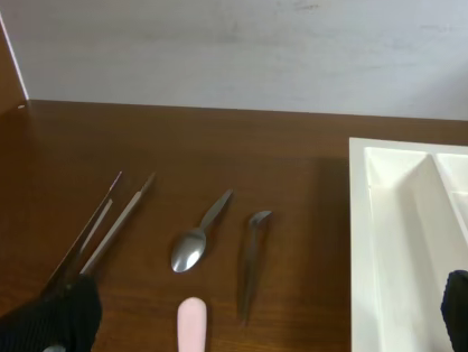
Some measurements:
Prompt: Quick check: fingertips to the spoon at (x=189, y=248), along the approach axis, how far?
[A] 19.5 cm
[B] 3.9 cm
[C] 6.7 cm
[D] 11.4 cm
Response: A

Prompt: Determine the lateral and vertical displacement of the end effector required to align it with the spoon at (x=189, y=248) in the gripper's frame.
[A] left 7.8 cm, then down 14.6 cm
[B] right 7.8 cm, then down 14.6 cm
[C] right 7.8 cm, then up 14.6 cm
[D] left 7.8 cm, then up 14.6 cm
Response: A

